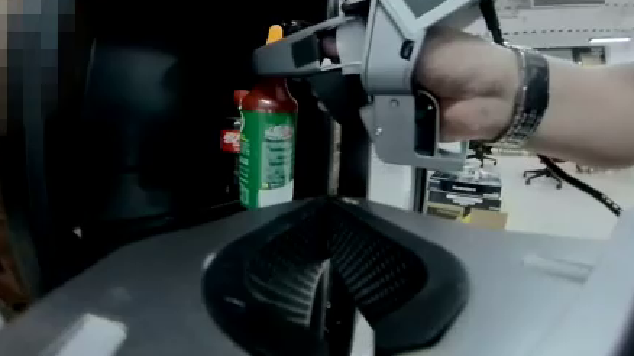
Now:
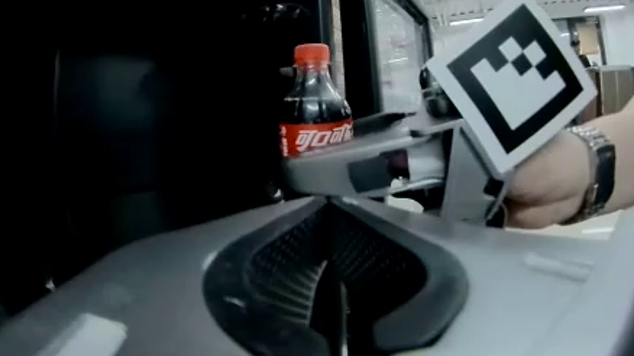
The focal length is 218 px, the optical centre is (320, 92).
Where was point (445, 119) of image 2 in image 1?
moved
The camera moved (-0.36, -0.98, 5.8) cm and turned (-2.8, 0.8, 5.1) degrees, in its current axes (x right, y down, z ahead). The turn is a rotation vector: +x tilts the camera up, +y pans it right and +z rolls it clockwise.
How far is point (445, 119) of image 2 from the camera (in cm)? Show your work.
Same point in image 1: it moved, so can't triangulate
Estimated depth ≈ 10.0 cm
